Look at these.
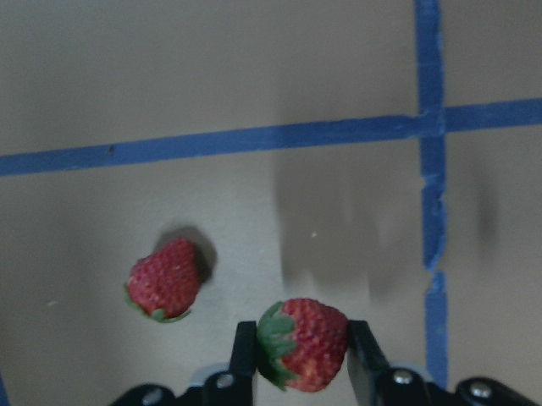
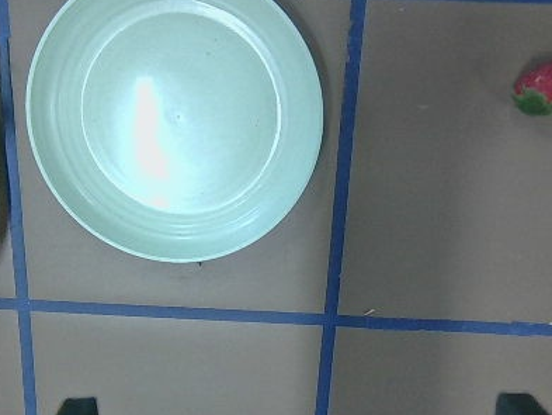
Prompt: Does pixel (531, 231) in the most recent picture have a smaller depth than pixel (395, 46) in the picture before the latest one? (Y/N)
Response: N

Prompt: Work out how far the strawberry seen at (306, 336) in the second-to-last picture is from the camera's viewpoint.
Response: Roughly 13.1 cm

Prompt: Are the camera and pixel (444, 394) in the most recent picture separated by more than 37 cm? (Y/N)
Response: Y

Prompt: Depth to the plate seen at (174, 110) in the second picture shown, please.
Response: Roughly 45.2 cm

